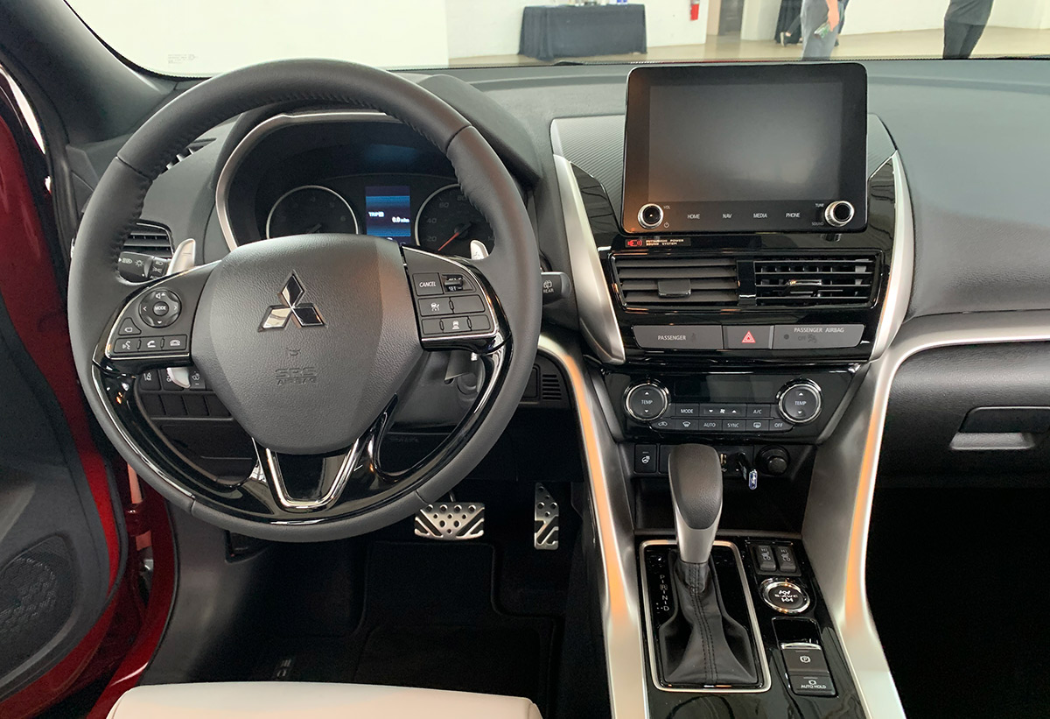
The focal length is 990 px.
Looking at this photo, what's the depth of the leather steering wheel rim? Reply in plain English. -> The leather steering wheel rim sits about 72.5 centimetres away.
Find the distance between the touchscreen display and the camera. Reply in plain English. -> Around 90.8 centimetres.
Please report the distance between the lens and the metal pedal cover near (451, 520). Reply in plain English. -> The camera is 133.5 centimetres from the metal pedal cover near (451, 520).
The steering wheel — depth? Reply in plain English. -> About 74.6 centimetres.
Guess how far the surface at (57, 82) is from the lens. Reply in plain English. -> Close to 100.0 centimetres.
